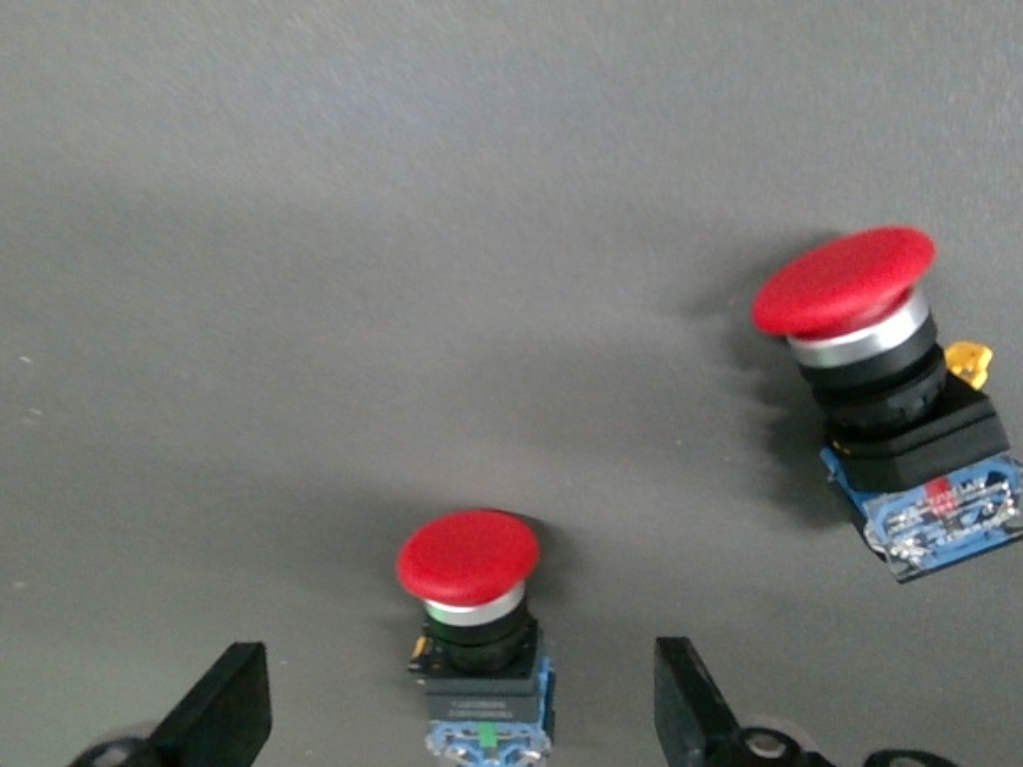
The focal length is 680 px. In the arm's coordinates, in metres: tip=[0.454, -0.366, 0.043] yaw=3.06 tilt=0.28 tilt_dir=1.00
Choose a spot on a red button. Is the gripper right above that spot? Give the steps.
Red button: at (472, 634)
Where the gripper would land: (480, 630)
Error right in the picture ~ -0.003 m
Error up in the picture ~ -0.002 m
Picture right, in the arm's axes = (cos(yaw), sin(yaw)) = (cos(3.06), sin(3.06)) = (-0.997, 0.082)
Picture up, in the arm's axes = (-sin(yaw), cos(yaw)) = (-0.082, -0.997)
Move = error right * picture right + error up * picture up = -0.003 * (-0.997, 0.082) + (-0.002) * (-0.082, -0.997) = (0.003, 0.002) m
New position = tip + move = (0.454, -0.366) + (0.003, 0.002) = (0.457, -0.364) m
Length of the move = sqrt(0.003**2 + 0.002**2) = 0.004 m
Lined up (within 0.02 m)? 0.004 < 0.02, so yes
